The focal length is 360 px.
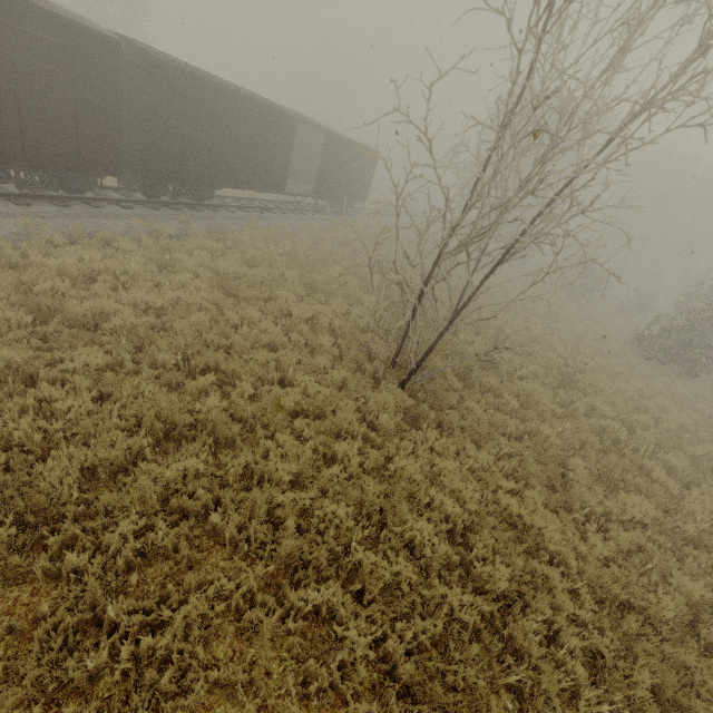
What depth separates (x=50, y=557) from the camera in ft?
12.8

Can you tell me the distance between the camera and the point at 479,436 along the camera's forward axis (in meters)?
8.11

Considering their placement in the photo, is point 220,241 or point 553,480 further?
point 220,241

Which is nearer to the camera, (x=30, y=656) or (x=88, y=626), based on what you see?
(x=30, y=656)

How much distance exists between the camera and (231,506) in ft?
15.8

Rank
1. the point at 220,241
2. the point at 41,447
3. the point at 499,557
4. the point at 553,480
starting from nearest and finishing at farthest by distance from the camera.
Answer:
the point at 41,447 → the point at 499,557 → the point at 553,480 → the point at 220,241

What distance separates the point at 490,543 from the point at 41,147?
47.4 feet

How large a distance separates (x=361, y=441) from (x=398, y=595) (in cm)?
256

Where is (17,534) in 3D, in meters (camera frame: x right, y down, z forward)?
(-3.93, 2.06, 4.13)

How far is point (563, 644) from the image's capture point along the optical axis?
4.79 metres

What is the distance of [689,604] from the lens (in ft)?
18.6

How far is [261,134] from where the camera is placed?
1612 cm

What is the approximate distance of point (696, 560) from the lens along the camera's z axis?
6.73 m

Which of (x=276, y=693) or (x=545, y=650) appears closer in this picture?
(x=276, y=693)

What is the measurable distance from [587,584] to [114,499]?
727 cm

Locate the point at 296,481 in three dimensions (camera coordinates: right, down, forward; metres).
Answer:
(-0.98, 2.07, 5.89)

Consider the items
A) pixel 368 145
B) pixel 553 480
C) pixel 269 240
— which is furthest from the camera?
pixel 368 145

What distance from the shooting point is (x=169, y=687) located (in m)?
3.26

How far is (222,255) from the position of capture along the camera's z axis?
45.2ft

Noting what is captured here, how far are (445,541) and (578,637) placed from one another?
1990mm

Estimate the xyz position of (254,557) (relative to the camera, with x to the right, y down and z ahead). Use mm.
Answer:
(-1292, 2549, 4520)

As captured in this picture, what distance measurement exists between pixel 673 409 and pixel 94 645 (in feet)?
56.2
